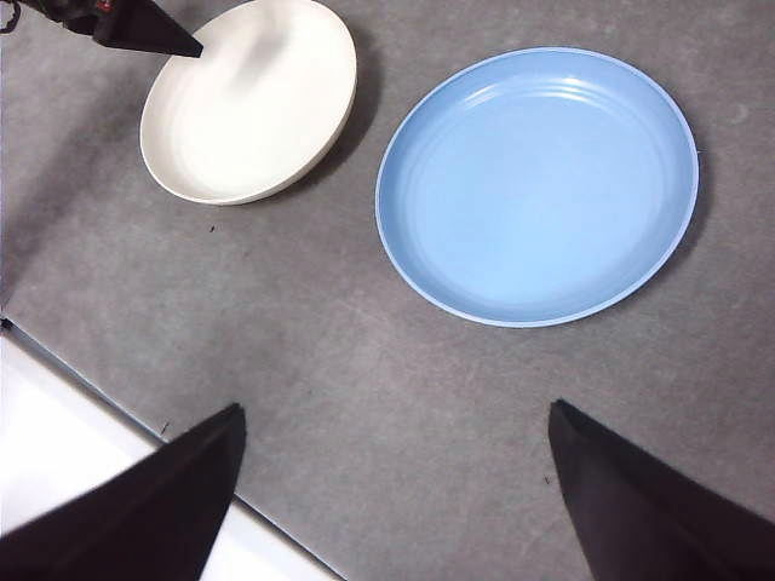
Before I pick it up, is the blue plate at [537, 182] wider than 90 mm?
a: No
b: Yes
-> b: Yes
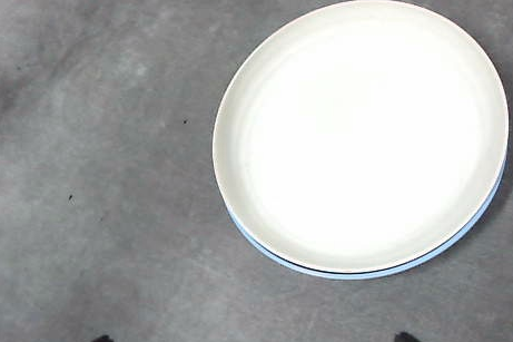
Before I pick it up, is the white plate at [359, 137] wider than 90 mm?
a: Yes
b: No
-> a: Yes
